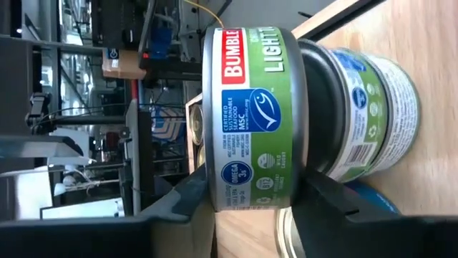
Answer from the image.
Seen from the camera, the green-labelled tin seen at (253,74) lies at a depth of 8 centimetres.
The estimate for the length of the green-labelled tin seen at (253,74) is 7 centimetres.
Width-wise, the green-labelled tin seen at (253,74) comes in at 3 centimetres.
